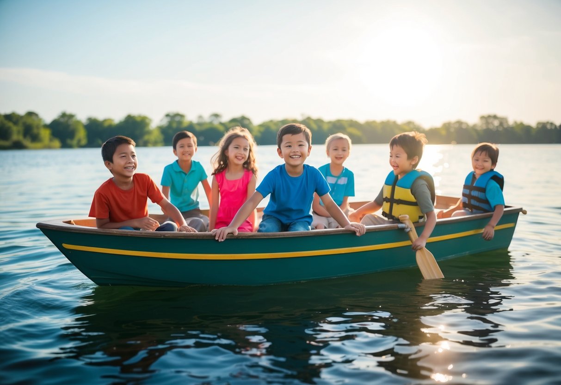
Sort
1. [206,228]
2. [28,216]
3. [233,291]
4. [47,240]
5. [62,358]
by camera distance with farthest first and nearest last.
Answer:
1. [28,216]
2. [47,240]
3. [206,228]
4. [233,291]
5. [62,358]

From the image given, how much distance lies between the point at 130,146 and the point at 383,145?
62501 mm

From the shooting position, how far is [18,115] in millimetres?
53844

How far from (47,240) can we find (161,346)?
433cm

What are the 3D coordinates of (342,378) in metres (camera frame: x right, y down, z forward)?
(0.35, 1.06, 2.69)

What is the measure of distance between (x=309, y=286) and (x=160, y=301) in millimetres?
1342

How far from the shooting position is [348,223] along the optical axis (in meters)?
4.35

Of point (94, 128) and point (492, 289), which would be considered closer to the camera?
point (492, 289)

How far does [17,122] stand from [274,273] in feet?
188

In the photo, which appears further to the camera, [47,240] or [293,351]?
[47,240]

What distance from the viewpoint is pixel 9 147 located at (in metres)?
51.9

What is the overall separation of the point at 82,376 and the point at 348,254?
255cm

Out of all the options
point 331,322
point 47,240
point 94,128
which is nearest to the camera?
point 331,322

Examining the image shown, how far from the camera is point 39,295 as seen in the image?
4.18m

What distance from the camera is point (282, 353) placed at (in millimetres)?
2977

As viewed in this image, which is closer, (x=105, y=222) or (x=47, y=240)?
(x=105, y=222)

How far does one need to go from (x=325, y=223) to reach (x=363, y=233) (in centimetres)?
100

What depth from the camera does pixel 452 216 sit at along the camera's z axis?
596 centimetres

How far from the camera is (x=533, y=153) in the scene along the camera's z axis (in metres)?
37.9

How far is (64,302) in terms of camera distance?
13.1ft

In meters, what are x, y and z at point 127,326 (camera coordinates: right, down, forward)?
(-1.11, 0.98, 3.43)

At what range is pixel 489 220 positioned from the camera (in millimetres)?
5516

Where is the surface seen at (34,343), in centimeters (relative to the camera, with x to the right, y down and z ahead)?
(-165, 102, 317)
